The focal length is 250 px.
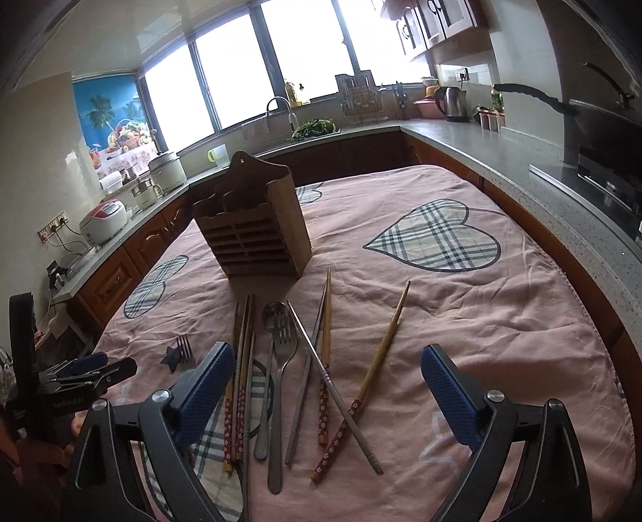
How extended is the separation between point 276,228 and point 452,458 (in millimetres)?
305

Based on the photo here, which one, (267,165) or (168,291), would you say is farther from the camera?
(168,291)

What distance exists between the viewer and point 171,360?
0.271m

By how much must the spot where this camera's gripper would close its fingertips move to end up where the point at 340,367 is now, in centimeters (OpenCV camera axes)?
(1.2, 4.9, 9.0)

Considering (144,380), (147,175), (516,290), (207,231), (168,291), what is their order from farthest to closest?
(147,175)
(168,291)
(207,231)
(144,380)
(516,290)

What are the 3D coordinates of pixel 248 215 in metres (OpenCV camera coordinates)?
(-0.100, -0.078, 0.303)

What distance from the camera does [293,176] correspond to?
1.416m

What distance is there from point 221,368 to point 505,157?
685 millimetres

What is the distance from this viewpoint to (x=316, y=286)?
0.325 m

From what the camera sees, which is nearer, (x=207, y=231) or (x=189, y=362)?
(x=189, y=362)

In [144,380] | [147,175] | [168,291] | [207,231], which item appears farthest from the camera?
[147,175]

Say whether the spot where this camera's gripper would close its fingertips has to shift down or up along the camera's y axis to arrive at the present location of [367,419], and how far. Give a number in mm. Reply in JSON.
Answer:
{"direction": "down", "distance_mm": 80}

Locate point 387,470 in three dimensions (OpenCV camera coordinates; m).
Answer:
(0.045, 0.142, 0.134)

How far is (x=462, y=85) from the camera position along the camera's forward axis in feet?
3.548

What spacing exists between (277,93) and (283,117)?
1.106ft

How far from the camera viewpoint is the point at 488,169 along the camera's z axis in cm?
39.8

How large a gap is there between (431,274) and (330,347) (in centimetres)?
15.0

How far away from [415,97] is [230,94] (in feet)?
5.214

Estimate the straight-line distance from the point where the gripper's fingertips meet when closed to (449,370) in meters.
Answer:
0.065

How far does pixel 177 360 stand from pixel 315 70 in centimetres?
220.5

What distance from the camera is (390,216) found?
1.401 ft

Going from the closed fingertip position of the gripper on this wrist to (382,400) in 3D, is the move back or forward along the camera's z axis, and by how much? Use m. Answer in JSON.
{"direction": "forward", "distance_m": 0.055}

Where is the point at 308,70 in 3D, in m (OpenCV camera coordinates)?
(-0.148, -1.699, 1.529)

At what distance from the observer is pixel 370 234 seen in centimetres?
39.4

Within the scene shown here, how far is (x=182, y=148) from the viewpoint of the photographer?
197.7cm

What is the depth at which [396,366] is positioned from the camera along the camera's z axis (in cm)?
20.2

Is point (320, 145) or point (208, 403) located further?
point (320, 145)
